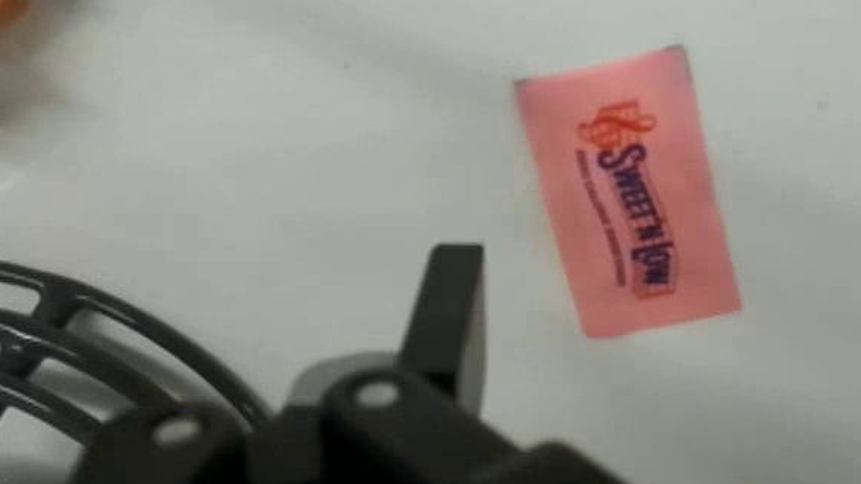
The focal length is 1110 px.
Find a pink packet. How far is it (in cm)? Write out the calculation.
Pixel: (613, 126)
Endpoints: (599, 66), (656, 327)
Size in pixels = √((656 − 599)² + (327 − 66)²) = 267 px
Physical size ≈ 6.2 cm
Distance from the camera = focal length × physical size / size in pixels = 1110 × 6.2 / 267 = 25.8 cm
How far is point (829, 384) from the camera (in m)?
0.257
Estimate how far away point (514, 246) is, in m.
0.251
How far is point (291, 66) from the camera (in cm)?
24.0
